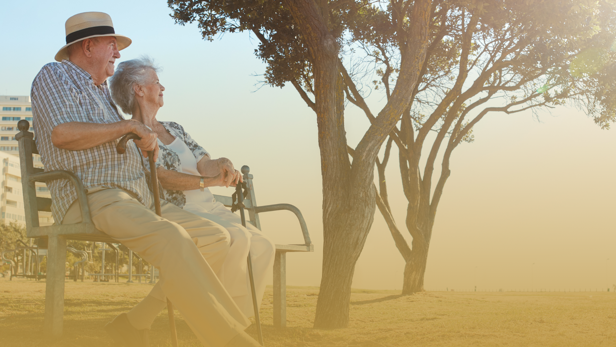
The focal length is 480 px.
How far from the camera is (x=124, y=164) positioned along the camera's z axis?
270 centimetres

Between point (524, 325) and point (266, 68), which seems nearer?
point (524, 325)

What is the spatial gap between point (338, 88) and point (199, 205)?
2.47m

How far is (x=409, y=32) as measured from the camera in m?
5.50

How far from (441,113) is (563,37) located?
245cm

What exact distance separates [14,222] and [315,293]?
149ft

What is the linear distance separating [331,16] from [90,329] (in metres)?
4.94

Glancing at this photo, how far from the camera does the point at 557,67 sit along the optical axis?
927 cm

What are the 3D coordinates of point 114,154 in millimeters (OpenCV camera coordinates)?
(-1079, -108, 2676)

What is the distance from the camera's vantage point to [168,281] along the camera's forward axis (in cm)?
215

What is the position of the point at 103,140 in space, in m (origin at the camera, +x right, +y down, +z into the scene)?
(-1.05, -0.17, 2.47)

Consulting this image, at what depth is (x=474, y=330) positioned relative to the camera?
172 inches

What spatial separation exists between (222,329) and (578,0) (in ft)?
25.9

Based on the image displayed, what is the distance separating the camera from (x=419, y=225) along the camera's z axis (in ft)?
33.4

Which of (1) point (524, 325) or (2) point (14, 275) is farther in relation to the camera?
(2) point (14, 275)

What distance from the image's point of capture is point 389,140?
1103 centimetres

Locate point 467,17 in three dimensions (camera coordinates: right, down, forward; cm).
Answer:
(303, -295, 911)

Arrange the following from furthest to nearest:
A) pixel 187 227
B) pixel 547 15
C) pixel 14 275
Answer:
pixel 14 275 > pixel 547 15 > pixel 187 227

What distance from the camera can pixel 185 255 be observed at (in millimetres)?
2174

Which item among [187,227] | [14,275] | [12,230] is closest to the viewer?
[187,227]

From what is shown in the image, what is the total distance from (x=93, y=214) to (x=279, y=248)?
4.87 feet

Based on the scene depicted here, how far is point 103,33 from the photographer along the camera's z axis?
2.88m

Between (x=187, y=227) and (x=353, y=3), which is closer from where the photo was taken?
(x=187, y=227)
